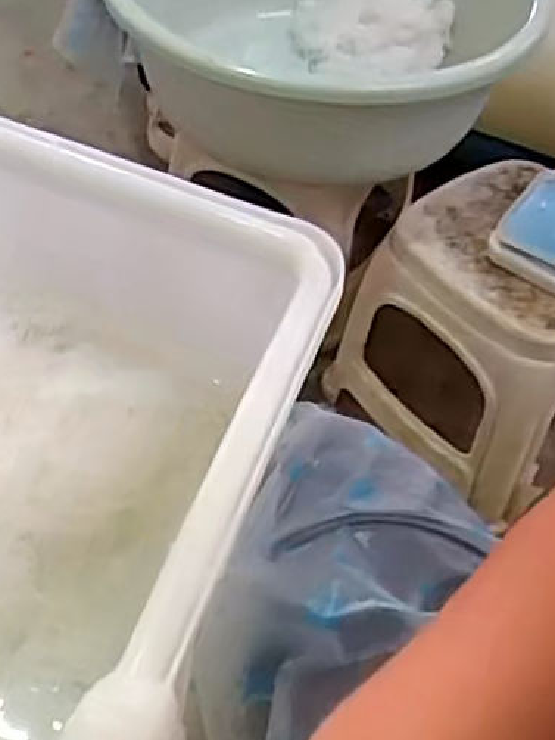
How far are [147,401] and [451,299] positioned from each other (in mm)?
335

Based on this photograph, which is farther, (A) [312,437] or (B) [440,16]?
(B) [440,16]

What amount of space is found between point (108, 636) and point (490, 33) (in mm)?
867

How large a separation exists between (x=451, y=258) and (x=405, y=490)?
41.8cm

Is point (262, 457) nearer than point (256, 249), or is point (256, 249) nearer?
point (262, 457)

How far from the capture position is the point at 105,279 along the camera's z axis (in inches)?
27.44

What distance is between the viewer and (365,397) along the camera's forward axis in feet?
3.36

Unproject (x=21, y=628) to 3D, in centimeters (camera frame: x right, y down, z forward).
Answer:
(-16.3, 16.4, 58.8)

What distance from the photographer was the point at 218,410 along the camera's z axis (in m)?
0.70

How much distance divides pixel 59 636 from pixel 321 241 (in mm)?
306

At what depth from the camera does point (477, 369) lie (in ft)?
2.94

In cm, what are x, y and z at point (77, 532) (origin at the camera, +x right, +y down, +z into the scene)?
(-14.0, 11.3, 63.9)

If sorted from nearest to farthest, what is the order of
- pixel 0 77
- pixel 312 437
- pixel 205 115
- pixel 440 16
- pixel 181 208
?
pixel 312 437 < pixel 181 208 < pixel 205 115 < pixel 440 16 < pixel 0 77

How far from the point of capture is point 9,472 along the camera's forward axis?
0.65 metres

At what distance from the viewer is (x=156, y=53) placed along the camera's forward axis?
2.717 feet

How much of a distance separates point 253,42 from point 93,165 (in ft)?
1.81

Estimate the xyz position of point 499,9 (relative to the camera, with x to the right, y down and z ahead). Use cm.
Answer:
(27.5, -44.5, 107.9)

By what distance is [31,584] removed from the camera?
1.998 feet

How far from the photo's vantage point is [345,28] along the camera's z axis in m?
1.09

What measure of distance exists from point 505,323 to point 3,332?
1.501 feet

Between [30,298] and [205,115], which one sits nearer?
[30,298]

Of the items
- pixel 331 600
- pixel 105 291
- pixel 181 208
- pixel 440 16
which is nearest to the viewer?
pixel 331 600

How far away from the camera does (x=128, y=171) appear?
634 mm
